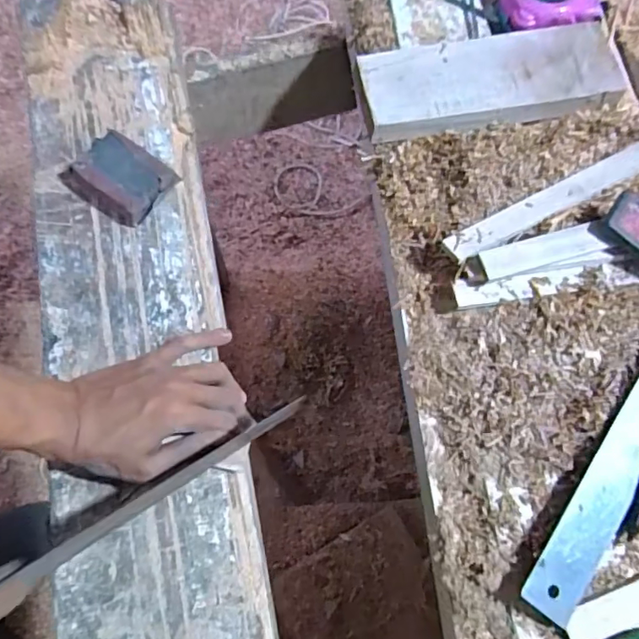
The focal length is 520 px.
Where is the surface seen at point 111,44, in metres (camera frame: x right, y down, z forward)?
(-0.198, -0.260, 0.503)

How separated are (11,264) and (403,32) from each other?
93.6cm

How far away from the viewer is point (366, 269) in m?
0.95

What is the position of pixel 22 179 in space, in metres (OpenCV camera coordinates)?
(-0.647, -0.303, 1.132)

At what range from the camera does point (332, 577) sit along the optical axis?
668mm

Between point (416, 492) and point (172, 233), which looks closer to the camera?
point (172, 233)

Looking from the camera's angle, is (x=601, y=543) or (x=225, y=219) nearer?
(x=601, y=543)

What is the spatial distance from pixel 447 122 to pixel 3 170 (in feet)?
3.50

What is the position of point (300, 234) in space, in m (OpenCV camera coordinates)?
(-0.039, -0.166, 1.026)

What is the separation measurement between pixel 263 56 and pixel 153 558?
0.52m

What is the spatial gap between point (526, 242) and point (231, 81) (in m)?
0.38

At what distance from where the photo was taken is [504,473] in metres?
0.37

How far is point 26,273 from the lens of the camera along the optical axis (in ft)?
3.55

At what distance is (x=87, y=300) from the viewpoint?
1.351 ft

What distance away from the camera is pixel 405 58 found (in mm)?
471

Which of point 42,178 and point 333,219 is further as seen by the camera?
point 333,219

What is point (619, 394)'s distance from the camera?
386 mm

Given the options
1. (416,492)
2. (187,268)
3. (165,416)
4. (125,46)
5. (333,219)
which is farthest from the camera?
(333,219)

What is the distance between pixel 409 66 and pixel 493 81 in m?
0.07

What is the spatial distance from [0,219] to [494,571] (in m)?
1.18

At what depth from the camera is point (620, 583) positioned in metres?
0.35

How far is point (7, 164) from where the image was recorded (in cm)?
114.6

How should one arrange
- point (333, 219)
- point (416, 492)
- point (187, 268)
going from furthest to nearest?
1. point (333, 219)
2. point (416, 492)
3. point (187, 268)
